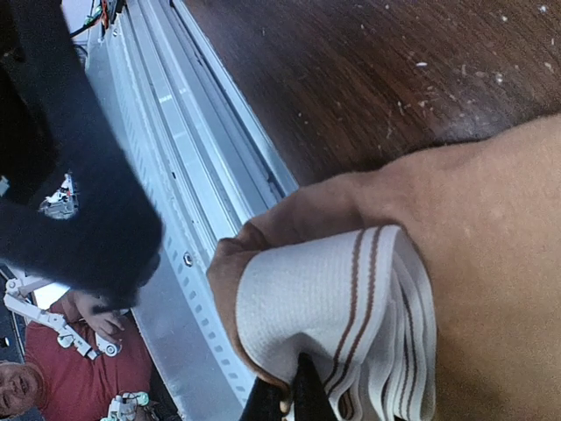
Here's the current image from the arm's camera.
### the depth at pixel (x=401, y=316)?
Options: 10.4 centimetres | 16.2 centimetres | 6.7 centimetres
6.7 centimetres

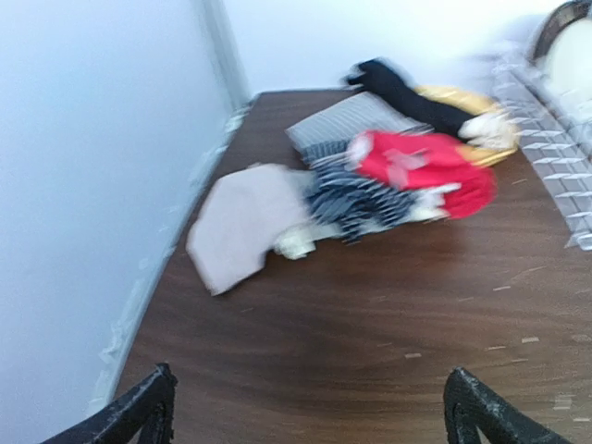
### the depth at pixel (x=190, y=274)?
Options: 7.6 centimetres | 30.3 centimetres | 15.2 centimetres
30.3 centimetres

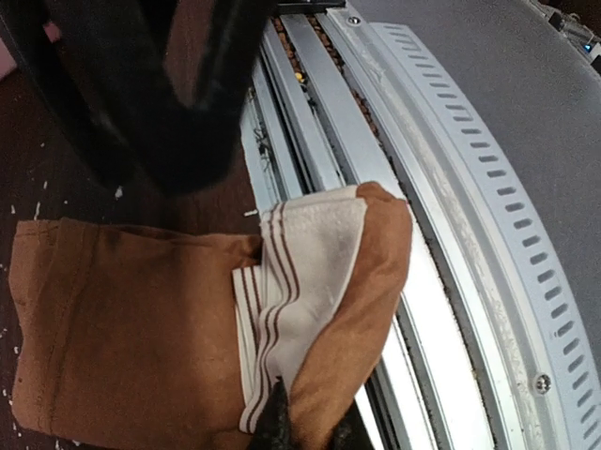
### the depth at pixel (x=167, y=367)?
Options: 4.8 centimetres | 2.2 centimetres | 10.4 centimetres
10.4 centimetres

